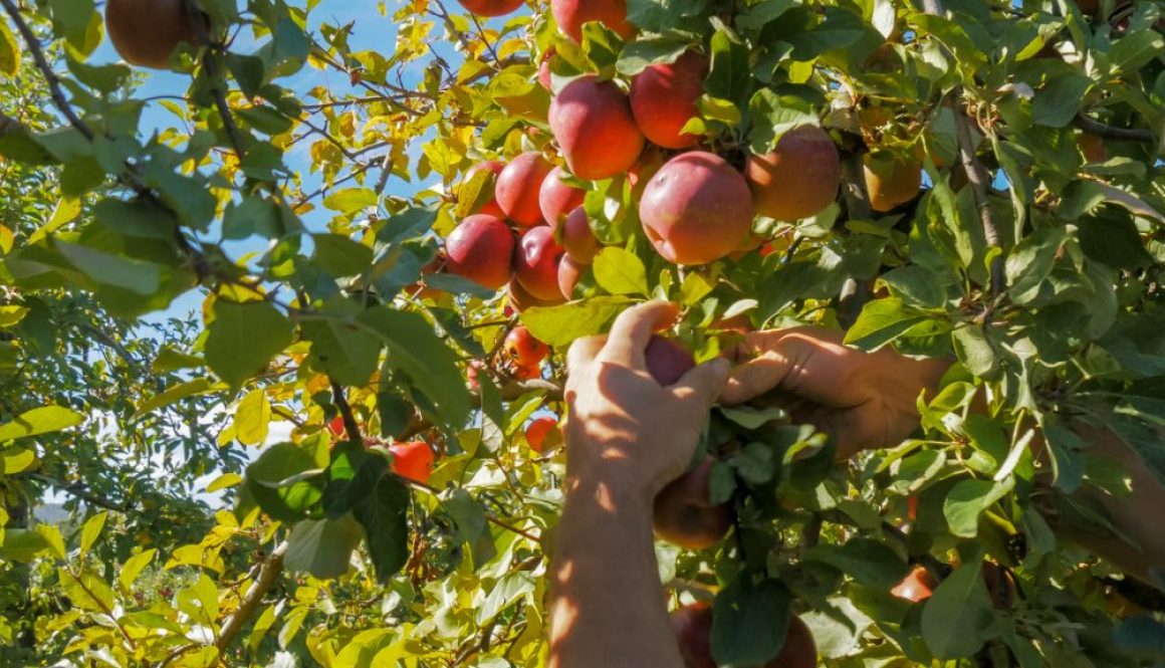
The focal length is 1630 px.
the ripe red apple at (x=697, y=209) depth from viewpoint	103.1 centimetres.
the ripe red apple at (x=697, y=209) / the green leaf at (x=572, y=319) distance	14.3 centimetres.
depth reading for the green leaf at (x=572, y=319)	112.8 centimetres.
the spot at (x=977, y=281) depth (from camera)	100.2 centimetres.
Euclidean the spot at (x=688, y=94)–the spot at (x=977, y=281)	22.5 centimetres.
